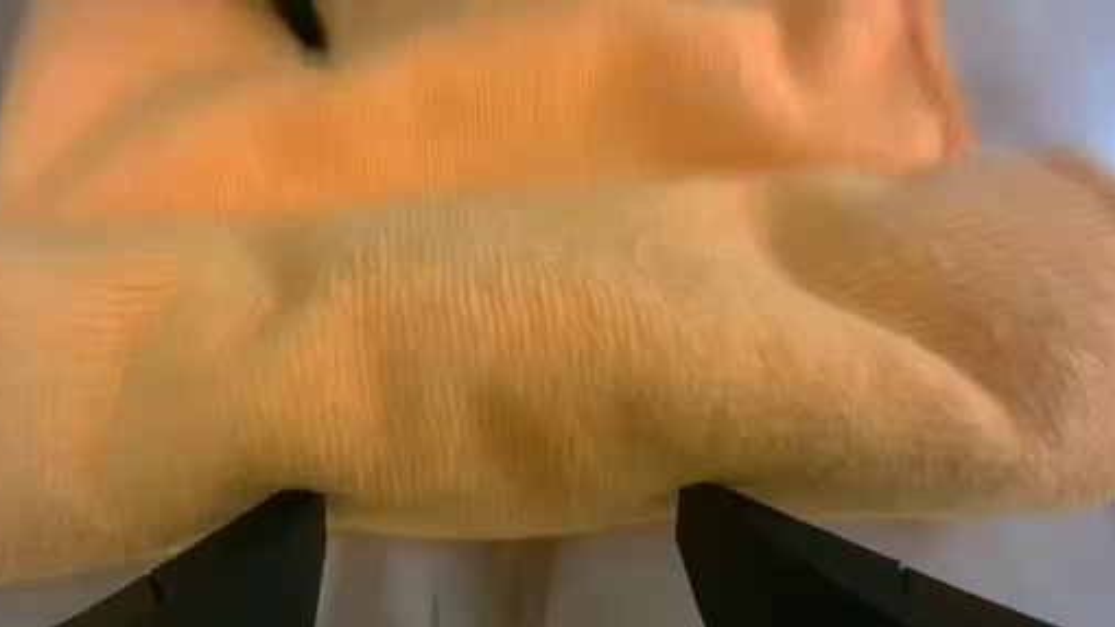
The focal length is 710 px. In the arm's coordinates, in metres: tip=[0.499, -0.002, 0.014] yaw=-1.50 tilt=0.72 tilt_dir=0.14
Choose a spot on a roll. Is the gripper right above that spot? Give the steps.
Roll: pixel (479, 481)
Where the gripper would land: (524, 516)
Offset right in the image: about -0.007 m
Offset up in the image: about 0.003 m
Image right, in the arm's axes = (cos(yaw), sin(yaw)) = (cos(-1.50), sin(-1.50)) = (0.071, -0.997)
Image up, in the arm's axes = (-sin(yaw), cos(yaw)) = (0.997, 0.071)
Move = offset right * image right + offset up * image up = -0.007 * (0.071, -0.997) + 0.003 * (0.997, 0.071) = (0.002, 0.007) m
Goal = tip + move = (0.499, -0.002) + (0.002, 0.007) = (0.501, 0.005) m
Length of the move = sqrt(0.002^2 + 0.007^2) = 0.007 m
Lined up (within 0.02 m)? 0.007 < 0.02, so yes
